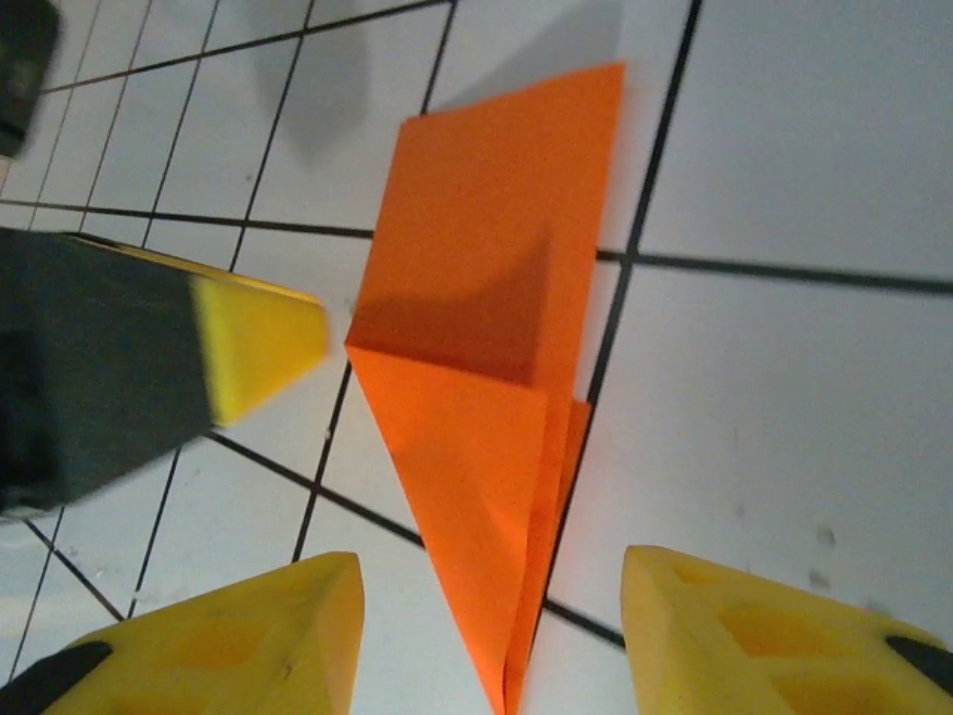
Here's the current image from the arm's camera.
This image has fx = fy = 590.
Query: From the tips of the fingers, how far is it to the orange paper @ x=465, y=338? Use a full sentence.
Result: Distance from the claw tips to the orange paper is estimated at 0.110 m.
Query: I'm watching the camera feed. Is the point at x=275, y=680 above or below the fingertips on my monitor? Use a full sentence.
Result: The point at x=275, y=680 appears below the fingertips in the image.
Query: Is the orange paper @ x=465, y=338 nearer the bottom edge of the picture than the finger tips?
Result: No.
